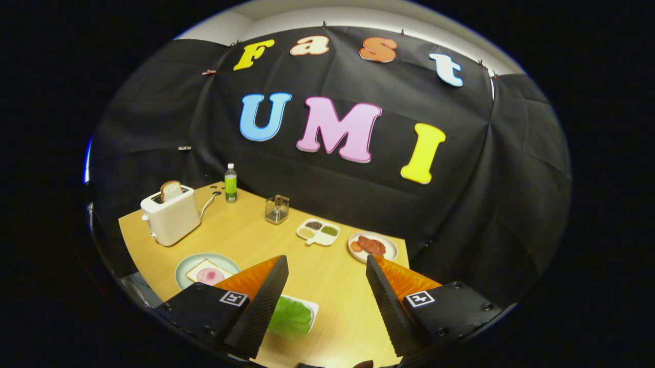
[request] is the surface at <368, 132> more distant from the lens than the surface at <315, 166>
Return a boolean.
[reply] false
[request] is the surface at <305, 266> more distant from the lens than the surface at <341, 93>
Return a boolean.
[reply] false
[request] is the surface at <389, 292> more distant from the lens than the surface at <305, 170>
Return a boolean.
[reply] false
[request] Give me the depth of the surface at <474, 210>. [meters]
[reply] 0.608 metres
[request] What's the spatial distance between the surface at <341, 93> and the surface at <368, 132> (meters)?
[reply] 0.253 metres
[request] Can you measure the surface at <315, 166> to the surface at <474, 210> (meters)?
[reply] 0.845 metres
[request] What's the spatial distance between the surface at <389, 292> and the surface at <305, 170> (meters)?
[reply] 0.759 metres
